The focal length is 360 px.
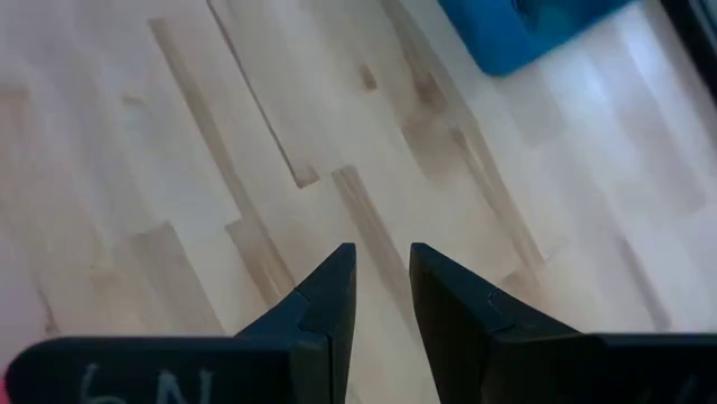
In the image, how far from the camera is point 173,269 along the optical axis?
24.4 cm

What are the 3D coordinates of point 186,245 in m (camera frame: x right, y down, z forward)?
(-0.116, 0.030, 0.247)

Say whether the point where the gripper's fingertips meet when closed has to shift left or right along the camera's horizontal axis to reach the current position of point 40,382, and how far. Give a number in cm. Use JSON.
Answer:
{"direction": "left", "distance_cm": 4.1}

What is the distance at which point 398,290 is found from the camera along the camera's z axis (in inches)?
10.45

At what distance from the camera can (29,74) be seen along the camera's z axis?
24.3 cm

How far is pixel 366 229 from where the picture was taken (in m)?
0.266

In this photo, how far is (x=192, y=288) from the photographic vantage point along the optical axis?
24.5 cm

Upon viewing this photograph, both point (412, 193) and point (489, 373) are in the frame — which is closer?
point (489, 373)

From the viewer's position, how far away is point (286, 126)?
26.4cm

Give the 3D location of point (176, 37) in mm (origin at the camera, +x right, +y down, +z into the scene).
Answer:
(-129, -116, 259)

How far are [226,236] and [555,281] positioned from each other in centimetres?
25.0

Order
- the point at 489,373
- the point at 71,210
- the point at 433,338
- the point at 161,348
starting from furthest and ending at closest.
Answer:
1. the point at 71,210
2. the point at 433,338
3. the point at 489,373
4. the point at 161,348

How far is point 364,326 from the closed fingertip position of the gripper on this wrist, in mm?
166

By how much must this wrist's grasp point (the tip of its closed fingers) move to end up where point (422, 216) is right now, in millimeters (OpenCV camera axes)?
(38, -7, 164)

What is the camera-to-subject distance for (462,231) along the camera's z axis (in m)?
0.277

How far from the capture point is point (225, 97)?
260 mm

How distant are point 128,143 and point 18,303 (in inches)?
4.76

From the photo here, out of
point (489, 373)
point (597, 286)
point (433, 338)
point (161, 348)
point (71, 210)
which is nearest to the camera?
point (161, 348)

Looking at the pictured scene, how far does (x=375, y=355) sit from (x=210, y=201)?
15.8 centimetres

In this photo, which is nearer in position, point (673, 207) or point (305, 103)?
point (305, 103)

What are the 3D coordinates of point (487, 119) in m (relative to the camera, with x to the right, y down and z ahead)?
(0.103, -0.064, 0.288)

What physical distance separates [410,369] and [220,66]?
257 mm

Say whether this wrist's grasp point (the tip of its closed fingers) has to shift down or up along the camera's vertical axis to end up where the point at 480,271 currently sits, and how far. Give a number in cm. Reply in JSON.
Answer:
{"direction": "down", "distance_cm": 3.5}

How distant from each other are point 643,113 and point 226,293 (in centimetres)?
36.6

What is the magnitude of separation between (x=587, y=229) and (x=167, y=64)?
34.3 cm

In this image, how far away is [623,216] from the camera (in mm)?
298
